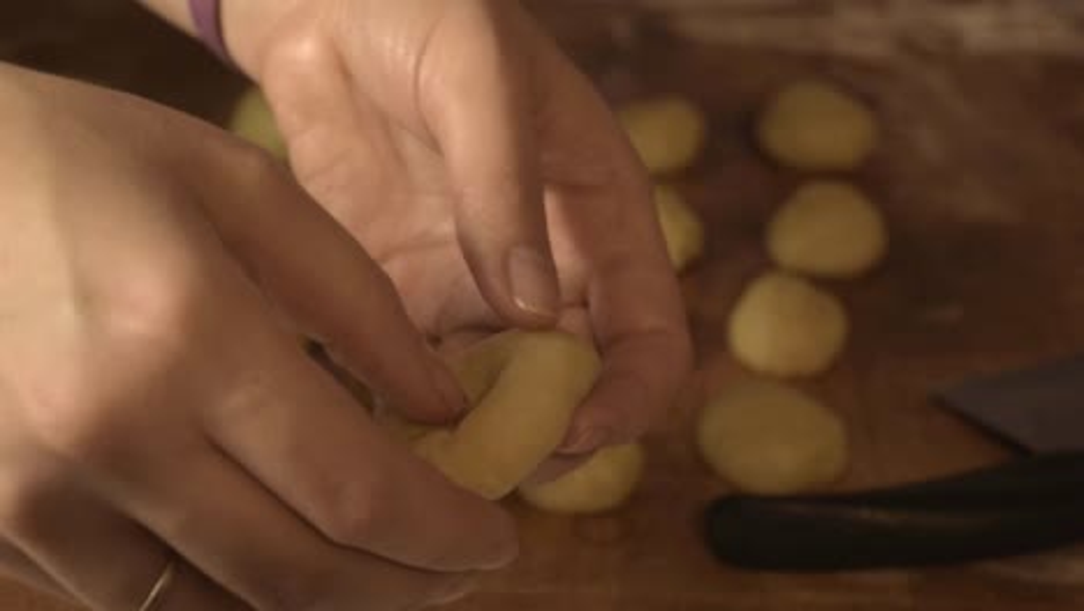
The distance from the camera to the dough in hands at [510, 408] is 36.2 cm.
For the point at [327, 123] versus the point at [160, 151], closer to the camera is the point at [160, 151].
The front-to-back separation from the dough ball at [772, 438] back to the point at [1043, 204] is 8.2 cm.
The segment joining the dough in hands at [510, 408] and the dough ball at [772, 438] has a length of 10.3 cm.
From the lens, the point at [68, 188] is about 30.2 cm away.
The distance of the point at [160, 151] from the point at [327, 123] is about 12.4 cm.
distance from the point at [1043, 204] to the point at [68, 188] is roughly 30.5 cm
